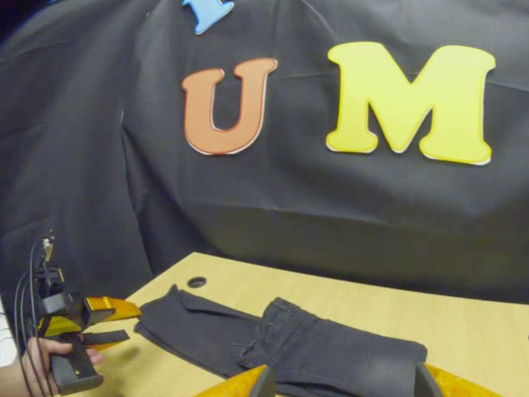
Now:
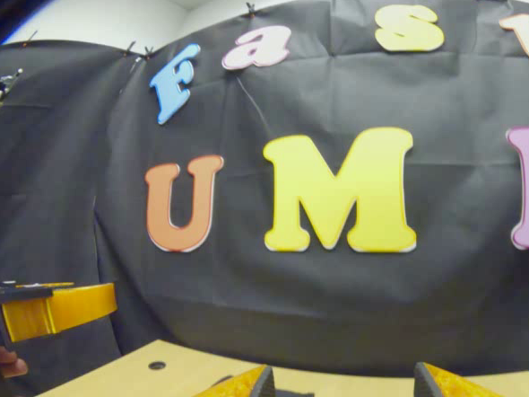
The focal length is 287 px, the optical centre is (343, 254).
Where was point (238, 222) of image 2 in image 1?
[294, 123]
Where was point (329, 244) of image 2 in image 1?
[399, 149]
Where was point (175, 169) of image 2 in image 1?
[218, 73]
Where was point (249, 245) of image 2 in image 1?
[307, 146]
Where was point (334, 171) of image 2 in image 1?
[410, 78]
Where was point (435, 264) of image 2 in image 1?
[506, 182]
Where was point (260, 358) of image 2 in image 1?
[311, 268]
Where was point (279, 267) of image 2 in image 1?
[340, 170]
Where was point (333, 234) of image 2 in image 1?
[405, 139]
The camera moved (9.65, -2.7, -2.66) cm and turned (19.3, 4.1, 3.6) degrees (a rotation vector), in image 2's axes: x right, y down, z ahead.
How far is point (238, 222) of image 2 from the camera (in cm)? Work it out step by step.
In image 1: (294, 123)
Lens distortion: too large to triangulate
Depth ≈ 67.2 cm
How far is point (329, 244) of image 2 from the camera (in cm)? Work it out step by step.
In image 1: (399, 149)
Lens distortion: too large to triangulate
Depth ≈ 62.9 cm
